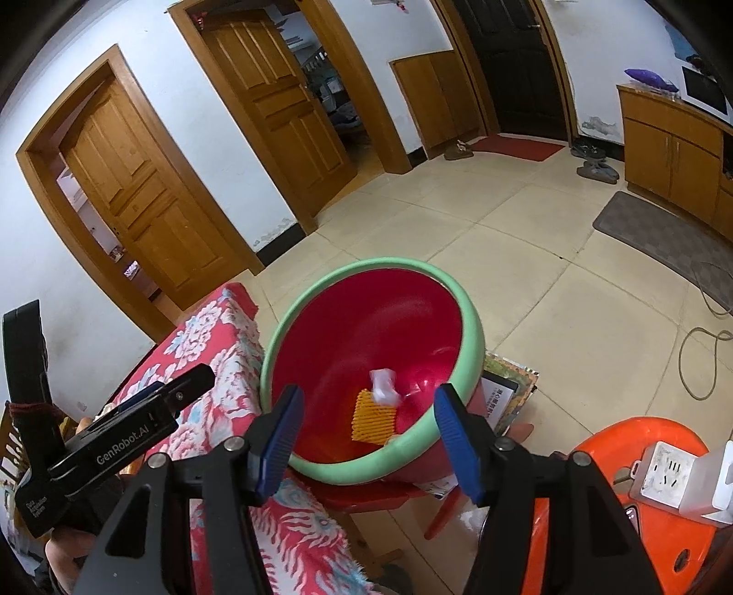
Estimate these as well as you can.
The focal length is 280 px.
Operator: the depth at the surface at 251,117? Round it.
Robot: 128 centimeters.
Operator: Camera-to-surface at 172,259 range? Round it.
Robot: 173 centimeters.
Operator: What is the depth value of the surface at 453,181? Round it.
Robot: 157 centimeters.
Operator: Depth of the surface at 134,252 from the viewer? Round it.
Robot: 157 centimeters.
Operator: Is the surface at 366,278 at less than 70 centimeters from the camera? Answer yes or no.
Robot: Yes.
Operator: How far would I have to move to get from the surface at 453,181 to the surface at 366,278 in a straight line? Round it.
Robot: 158 centimeters.
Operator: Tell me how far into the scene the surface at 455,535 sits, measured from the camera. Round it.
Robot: 48 centimeters.
